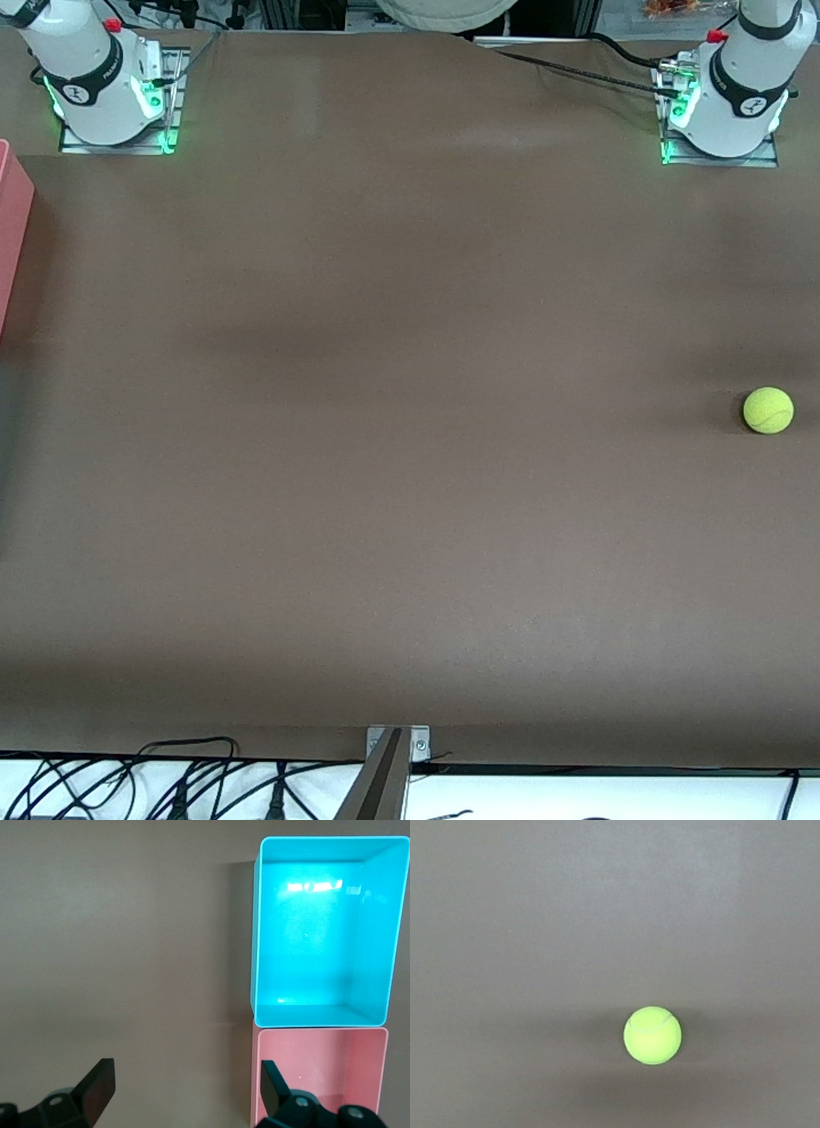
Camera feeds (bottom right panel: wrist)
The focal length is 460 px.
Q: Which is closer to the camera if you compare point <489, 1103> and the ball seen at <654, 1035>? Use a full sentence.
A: In this photo, of point <489, 1103> and the ball seen at <654, 1035>, the one closer to the camera is the ball seen at <654, 1035>.
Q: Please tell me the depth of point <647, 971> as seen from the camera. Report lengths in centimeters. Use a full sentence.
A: The image puts point <647, 971> at a depth of 53.1 cm.
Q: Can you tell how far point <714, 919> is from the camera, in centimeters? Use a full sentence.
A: In this image, the depth of point <714, 919> is roughly 51.7 cm.
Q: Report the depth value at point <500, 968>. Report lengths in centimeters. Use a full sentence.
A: In this image, the depth of point <500, 968> is roughly 54.7 cm.
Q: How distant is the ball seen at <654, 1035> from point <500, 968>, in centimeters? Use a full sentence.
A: The direct distance between point <500, 968> and the ball seen at <654, 1035> works out to 20.1 cm.
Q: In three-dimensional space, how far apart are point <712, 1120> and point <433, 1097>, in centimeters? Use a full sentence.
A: The straight-line distance between point <712, 1120> and point <433, 1097> is 34.8 cm.
